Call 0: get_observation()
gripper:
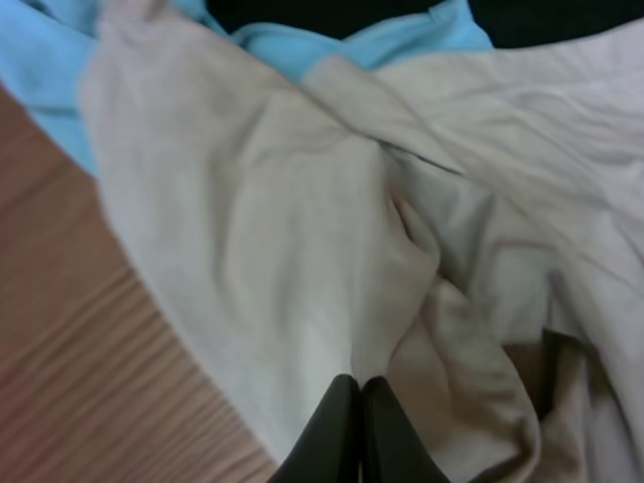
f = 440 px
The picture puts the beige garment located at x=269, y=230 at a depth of 18.6 centimeters.
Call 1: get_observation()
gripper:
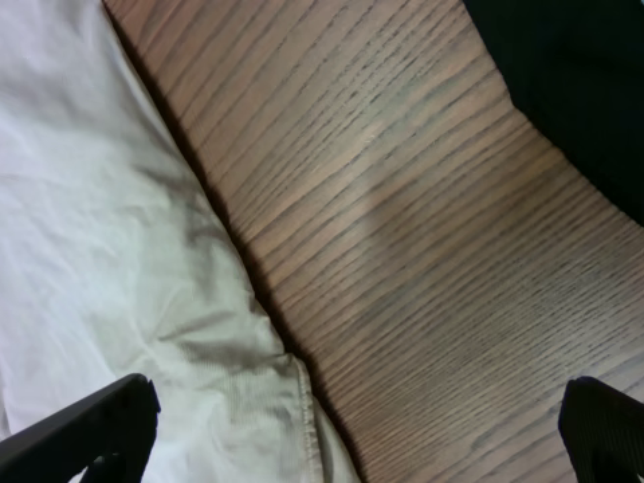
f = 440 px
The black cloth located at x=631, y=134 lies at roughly 17.0 centimeters from the camera.
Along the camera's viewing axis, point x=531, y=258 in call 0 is 17.6 centimeters out.
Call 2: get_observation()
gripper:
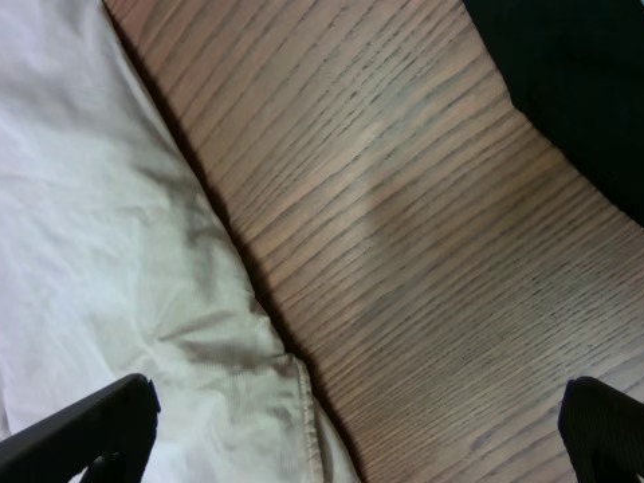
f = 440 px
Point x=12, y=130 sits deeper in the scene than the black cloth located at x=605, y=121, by 9.8 centimeters.
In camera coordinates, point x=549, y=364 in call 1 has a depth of 21.1 centimeters.
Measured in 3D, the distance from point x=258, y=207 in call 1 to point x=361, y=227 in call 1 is 5.7 centimeters.
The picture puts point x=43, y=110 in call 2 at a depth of 26.0 centimeters.
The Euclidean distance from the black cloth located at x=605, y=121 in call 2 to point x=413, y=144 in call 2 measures 8.2 centimeters.
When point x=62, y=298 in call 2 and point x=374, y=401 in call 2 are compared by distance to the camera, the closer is point x=374, y=401 in call 2.
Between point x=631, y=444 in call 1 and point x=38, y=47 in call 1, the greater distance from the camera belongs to point x=38, y=47 in call 1.
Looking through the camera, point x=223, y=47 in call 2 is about 22.1 centimeters away.
